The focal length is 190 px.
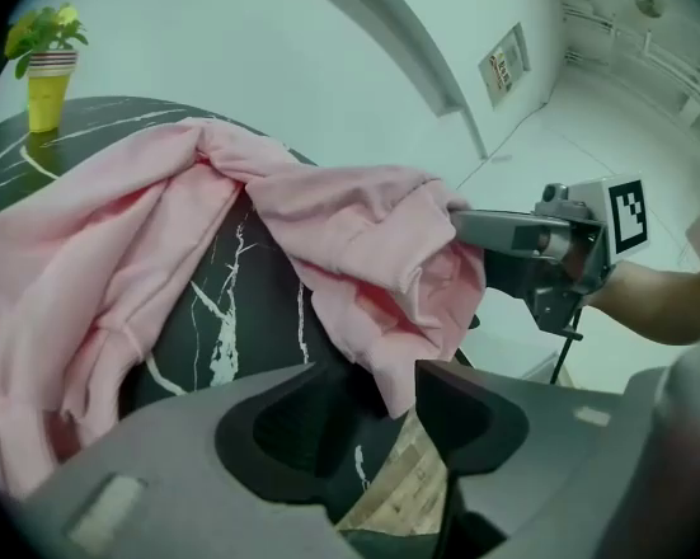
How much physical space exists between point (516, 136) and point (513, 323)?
5.352 feet

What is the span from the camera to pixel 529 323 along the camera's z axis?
45.07 inches

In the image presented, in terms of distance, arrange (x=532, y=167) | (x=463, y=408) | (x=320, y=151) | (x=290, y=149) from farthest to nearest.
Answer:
(x=532, y=167) → (x=320, y=151) → (x=290, y=149) → (x=463, y=408)

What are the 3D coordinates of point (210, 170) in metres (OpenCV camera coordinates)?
(-0.166, -0.123, 0.180)

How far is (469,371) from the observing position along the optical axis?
6.8cm

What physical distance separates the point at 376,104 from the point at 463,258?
1099mm

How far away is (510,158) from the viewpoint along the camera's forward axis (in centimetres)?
112.9

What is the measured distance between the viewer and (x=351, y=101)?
0.728 m

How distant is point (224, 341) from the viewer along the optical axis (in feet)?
0.332

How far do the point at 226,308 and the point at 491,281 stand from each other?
9.50 inches

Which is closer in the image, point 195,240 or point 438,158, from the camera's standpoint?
point 195,240

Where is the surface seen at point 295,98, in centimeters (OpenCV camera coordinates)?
(-25.9, -78.6, 63.3)

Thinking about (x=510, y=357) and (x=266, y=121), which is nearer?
(x=266, y=121)

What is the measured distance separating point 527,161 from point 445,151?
796mm

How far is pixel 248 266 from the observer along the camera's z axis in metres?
0.148

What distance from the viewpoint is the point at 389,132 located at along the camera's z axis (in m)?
0.948

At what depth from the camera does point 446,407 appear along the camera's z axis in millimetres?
64

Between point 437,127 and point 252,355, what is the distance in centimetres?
146.5

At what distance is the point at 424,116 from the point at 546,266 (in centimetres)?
132.7

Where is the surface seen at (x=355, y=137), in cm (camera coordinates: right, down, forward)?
(1.5, -77.9, 90.4)

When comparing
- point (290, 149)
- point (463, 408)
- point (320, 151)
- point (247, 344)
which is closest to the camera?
point (463, 408)

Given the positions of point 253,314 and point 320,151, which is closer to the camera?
point 253,314

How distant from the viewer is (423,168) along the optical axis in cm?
117.7
